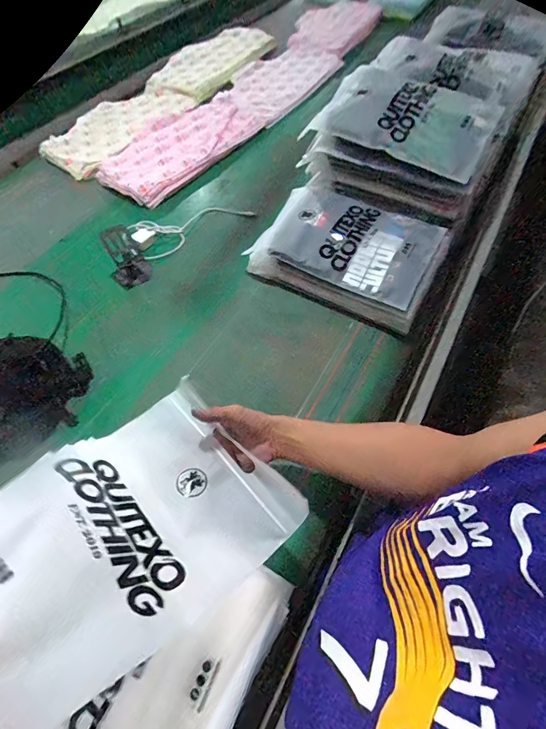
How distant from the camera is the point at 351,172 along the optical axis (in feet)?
2.519

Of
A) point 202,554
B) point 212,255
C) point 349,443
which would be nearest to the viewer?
point 202,554

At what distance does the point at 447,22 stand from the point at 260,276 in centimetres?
99.3

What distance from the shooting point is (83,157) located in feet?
3.439

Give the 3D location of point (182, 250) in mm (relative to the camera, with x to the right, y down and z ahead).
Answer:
(-212, -266, 849)

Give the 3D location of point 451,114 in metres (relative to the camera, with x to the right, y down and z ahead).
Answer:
(0.335, -0.467, 0.679)

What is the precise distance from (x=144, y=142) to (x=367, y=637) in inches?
46.34

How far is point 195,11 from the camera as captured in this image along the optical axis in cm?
196.7

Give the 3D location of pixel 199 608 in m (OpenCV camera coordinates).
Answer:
(-0.086, 0.284, 0.423)

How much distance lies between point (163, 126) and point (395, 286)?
88.3 cm

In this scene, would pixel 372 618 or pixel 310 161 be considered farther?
pixel 310 161

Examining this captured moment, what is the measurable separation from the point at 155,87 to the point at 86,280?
89.6 cm

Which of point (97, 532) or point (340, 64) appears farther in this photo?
point (340, 64)

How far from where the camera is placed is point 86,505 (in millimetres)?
364

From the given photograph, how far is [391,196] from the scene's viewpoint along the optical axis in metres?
0.764

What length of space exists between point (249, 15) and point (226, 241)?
200.5cm

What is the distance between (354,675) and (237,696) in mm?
176

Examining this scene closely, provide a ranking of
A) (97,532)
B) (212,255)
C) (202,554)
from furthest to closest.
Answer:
(212,255)
(202,554)
(97,532)

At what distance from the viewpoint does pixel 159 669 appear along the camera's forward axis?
1.391ft

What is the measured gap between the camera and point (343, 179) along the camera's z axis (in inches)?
30.94

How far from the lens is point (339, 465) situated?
46.2cm

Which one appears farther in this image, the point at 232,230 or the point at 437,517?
the point at 232,230

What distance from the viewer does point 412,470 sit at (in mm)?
417
